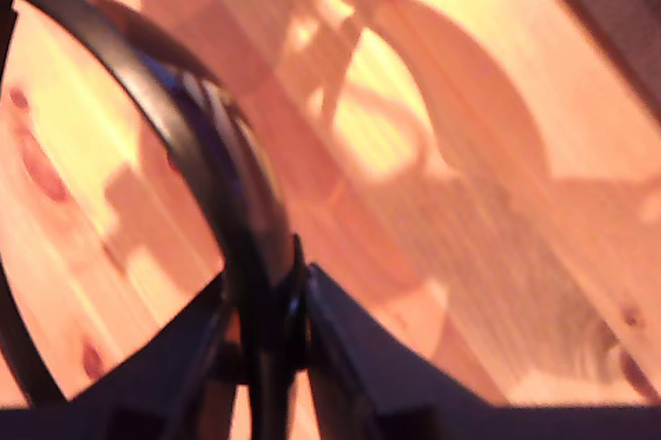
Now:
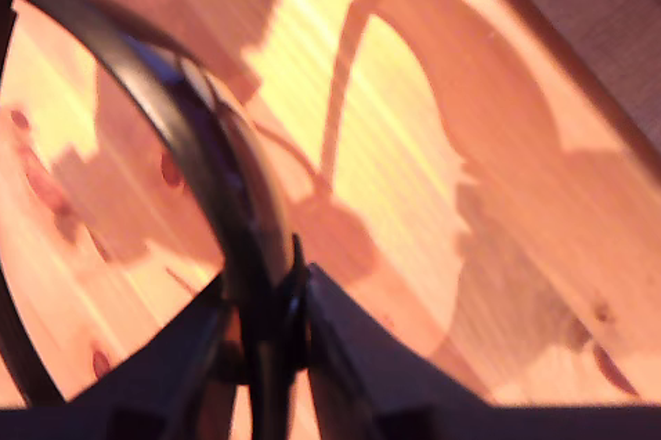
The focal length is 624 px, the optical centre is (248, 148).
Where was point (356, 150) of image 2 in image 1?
[377, 138]
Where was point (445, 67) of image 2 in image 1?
[480, 52]
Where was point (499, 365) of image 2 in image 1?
[517, 370]
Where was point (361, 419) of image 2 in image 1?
on the gripper
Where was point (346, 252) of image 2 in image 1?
[359, 246]
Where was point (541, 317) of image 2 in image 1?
[566, 320]
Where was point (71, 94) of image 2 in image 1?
[75, 73]
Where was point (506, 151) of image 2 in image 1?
[540, 143]
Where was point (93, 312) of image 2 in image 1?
[85, 302]
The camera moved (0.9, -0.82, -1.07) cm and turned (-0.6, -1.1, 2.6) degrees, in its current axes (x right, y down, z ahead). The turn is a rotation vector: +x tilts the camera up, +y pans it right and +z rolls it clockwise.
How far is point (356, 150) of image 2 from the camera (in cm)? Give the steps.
In image 1: (377, 138)
Lens distortion: small
Without the rotation = (377, 138) rotated by (0.6, 1.1, -2.6) degrees = (389, 125)
Parallax in x = 389 - 356 = 33 px
Pixels from centre = 389 - 248 = 141 px
Depth = (focal length · move right - pixels from centre · move ahead) / parallax = (624 · 0.9 - 141 · (-1.07)) / 33 = (561.6 - (-150.87)) / 33 = 712.47 / 33 = 21.6 cm
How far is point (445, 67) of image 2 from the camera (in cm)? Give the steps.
In image 1: (480, 52)
Lens distortion: small
Without the rotation = (480, 52) rotated by (0.6, 1.1, -2.6) degrees = (489, 34)
Parallax in x = 489 - 445 = 44 px
Pixels from centre = 489 - 248 = 241 px
Depth = (focal length · move right - pixels from centre · move ahead) / parallax = (624 · 0.9 - 241 · (-1.07)) / 44 = (561.6 - (-257.87)) / 44 = 819.47 / 44 = 18.6 cm
